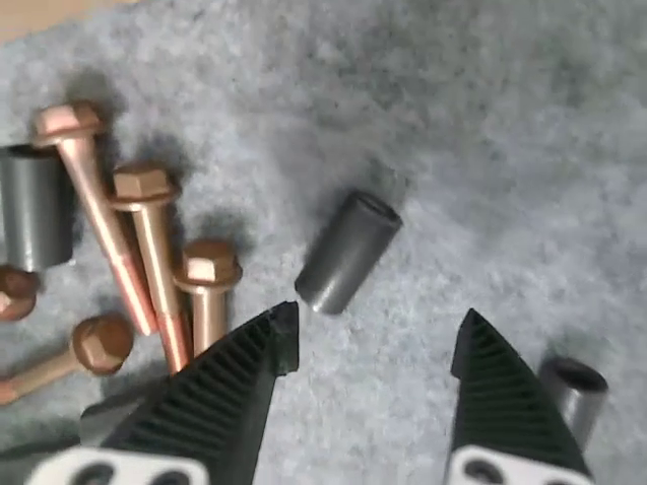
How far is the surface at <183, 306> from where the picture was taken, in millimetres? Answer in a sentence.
The range from the camera to the surface at <183, 306> is 150 millimetres.
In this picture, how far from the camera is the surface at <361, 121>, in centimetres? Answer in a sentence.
Along the camera's viewing axis, the surface at <361, 121> is 13.1 centimetres out.
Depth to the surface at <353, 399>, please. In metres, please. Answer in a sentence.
The surface at <353, 399> has a depth from the camera of 0.163 metres.
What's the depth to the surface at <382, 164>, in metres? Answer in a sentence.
Relative to the camera, the surface at <382, 164> sits at a depth of 0.135 metres.
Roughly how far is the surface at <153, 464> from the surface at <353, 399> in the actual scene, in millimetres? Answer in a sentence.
The estimated distance from the surface at <353, 399> to the surface at <153, 464> is 101 millimetres.
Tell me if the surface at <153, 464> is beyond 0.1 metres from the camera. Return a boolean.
false
